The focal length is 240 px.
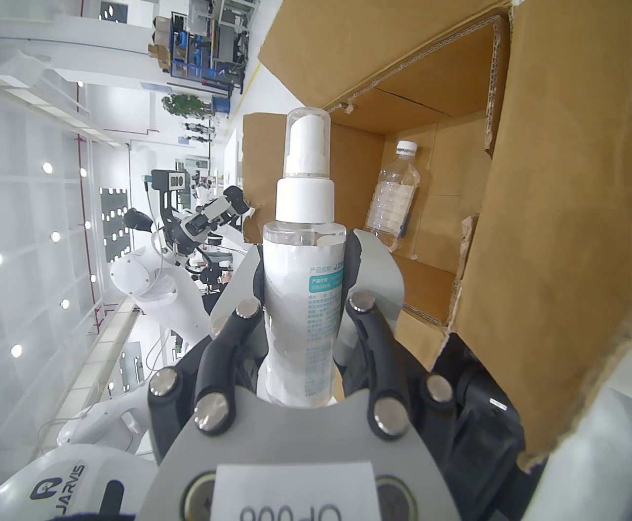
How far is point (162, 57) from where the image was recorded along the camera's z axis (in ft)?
12.694

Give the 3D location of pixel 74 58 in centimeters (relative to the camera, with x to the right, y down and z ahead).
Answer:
(-387.6, -330.1, 352.2)

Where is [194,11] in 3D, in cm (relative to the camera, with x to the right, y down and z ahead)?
(-176.4, -385.3, 343.9)

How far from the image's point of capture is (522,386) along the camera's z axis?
11.8 centimetres

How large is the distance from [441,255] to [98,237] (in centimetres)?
769.5

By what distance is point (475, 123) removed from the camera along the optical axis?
0.963ft

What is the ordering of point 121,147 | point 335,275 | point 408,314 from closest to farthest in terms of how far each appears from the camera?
point 335,275 < point 408,314 < point 121,147

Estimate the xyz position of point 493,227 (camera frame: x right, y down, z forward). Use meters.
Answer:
(0.118, -0.017, 0.144)

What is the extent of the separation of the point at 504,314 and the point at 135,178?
747.8cm

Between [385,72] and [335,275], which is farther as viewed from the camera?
[385,72]

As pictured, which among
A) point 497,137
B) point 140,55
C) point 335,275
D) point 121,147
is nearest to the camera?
point 335,275

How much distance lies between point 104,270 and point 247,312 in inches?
311.25

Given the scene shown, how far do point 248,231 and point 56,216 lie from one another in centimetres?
664.6

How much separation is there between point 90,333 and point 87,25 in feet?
21.100

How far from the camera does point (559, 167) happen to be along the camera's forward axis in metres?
0.104

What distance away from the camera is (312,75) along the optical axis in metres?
0.309

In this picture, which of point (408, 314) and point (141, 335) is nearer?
point (408, 314)

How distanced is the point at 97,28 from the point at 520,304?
20.571 feet

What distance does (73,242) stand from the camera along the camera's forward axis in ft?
17.030

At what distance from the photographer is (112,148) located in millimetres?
5637

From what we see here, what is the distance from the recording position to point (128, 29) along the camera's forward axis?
367.5 cm

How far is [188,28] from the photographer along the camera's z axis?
353.9 centimetres

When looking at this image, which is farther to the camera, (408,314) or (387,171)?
(387,171)
